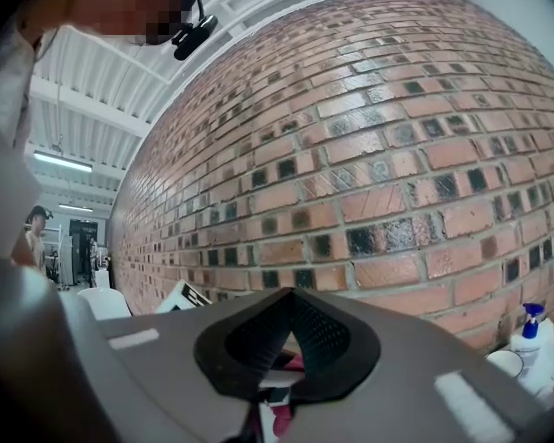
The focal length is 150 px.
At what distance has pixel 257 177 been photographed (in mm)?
368

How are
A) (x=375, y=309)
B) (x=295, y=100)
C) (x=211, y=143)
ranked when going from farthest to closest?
(x=211, y=143) > (x=295, y=100) > (x=375, y=309)

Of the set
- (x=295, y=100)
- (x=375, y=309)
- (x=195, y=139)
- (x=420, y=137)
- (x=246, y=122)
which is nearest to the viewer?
(x=375, y=309)

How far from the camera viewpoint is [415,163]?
194mm

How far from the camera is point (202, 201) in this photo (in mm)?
481

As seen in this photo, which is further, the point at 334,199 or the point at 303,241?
the point at 303,241

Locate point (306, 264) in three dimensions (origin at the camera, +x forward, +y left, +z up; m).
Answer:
(0.286, -0.057, -0.085)

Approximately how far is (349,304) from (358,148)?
0.928ft

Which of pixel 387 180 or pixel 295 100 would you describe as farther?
pixel 295 100

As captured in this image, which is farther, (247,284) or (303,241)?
(247,284)

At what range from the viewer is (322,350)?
0.231 feet

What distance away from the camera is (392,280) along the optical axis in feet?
0.67

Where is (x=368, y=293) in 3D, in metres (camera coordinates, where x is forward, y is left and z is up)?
(0.222, -0.157, -0.128)

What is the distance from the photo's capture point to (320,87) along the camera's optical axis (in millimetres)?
301

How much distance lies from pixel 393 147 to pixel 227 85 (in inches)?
28.66

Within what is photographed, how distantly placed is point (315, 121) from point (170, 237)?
2.282 feet

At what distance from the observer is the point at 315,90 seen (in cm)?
30.7

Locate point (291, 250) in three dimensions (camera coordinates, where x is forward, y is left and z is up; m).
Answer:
(0.304, -0.029, -0.059)

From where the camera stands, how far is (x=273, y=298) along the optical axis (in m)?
0.09

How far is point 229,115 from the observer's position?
18.58 inches

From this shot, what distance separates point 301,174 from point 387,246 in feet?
0.71

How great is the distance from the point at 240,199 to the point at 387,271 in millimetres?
362

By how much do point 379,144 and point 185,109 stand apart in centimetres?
109.2
